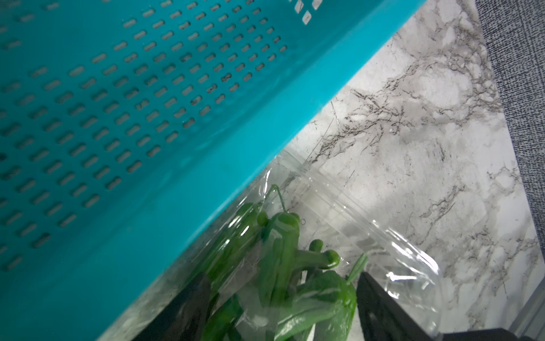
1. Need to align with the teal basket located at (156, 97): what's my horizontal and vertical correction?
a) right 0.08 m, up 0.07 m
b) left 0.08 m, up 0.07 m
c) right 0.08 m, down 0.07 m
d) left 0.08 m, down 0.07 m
b
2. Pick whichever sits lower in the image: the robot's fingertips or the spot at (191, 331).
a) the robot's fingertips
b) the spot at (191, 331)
b
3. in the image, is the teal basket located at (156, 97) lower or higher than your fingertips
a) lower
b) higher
b
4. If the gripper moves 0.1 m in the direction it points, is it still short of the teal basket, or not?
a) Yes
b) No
b
